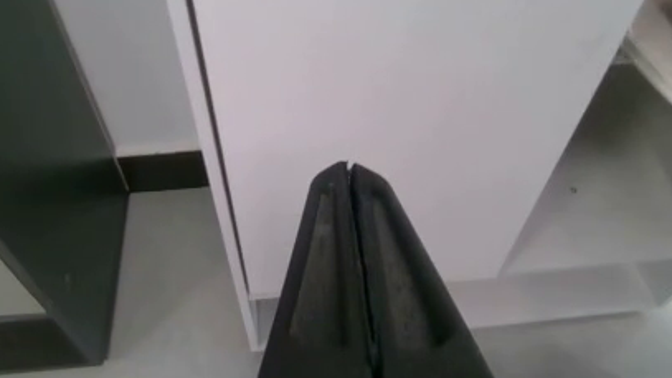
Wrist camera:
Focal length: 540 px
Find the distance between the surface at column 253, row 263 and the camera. 14.8 inches
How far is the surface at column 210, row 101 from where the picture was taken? 10.5 inches
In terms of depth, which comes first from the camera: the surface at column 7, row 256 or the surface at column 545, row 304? the surface at column 7, row 256
